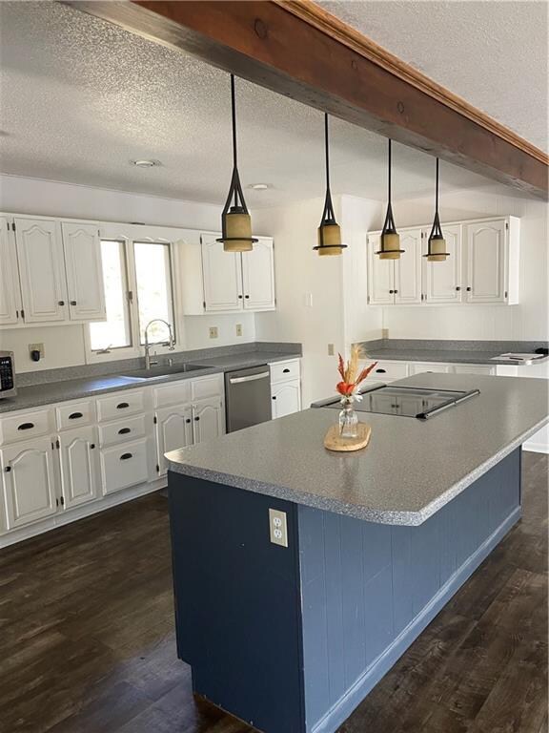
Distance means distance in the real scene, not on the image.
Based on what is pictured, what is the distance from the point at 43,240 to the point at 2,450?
1.46m

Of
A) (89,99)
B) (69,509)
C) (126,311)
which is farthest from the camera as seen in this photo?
(126,311)

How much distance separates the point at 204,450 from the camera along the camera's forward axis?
2197 mm

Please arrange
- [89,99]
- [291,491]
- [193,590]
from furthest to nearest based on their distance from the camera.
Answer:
[89,99], [193,590], [291,491]

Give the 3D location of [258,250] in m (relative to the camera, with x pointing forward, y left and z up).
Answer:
(5.64, 0.16, 1.18)

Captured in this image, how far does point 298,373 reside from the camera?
5734 mm

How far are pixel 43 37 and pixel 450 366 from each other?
4.05 metres

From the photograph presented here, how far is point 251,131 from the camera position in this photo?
311 cm

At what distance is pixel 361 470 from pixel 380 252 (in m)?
1.59

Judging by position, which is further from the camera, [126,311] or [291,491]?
[126,311]

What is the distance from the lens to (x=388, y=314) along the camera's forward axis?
19.4 ft

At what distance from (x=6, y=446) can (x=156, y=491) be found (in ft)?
4.56

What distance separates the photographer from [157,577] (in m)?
3.08

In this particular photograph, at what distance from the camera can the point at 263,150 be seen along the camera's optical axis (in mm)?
3521

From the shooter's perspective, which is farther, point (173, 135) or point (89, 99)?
point (173, 135)

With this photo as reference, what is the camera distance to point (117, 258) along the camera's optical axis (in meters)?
4.63

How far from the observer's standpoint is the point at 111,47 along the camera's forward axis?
2.03 meters

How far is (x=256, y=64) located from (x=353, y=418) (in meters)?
1.29

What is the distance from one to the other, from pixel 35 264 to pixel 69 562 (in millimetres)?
1976

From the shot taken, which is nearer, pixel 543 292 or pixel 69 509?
pixel 69 509

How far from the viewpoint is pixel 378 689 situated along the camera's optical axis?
7.11ft

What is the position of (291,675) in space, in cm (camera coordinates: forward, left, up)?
(184, -6, -103)

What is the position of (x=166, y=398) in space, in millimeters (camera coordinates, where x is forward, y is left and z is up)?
(4379, 858, -253)
